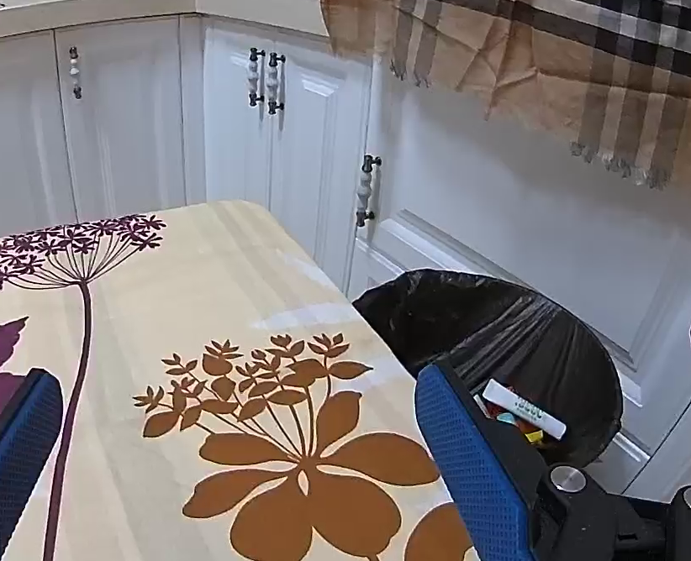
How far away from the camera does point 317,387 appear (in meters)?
0.300

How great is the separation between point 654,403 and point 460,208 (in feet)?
1.179

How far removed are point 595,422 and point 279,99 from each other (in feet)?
2.513

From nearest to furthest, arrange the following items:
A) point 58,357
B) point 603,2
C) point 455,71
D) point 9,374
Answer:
point 9,374 → point 58,357 → point 603,2 → point 455,71

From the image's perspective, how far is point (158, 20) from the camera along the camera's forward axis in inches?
39.24

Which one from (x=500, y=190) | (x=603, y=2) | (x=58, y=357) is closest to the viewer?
(x=58, y=357)

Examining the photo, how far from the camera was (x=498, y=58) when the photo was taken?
48.2cm

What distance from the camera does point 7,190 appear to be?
0.968m

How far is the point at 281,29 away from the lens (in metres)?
0.852

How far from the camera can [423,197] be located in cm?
72.6

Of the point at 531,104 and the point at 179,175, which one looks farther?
the point at 179,175

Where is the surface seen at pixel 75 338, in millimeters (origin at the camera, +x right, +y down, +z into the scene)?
(-176, 42, 305)

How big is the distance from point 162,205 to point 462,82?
3.104ft

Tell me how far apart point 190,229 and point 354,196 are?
0.451 metres

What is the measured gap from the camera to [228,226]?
0.442 metres

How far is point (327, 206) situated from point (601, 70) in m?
0.573

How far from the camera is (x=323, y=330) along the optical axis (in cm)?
34.2

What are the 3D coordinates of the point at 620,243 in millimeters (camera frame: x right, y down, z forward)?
(304, -33, 505)

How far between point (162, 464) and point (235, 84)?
95.6 centimetres

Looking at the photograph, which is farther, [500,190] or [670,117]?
[500,190]

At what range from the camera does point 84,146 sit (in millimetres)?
1043

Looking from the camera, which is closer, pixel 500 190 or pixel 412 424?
pixel 412 424

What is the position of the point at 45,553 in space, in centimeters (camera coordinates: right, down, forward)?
(-12.9, 13.1, 18.4)
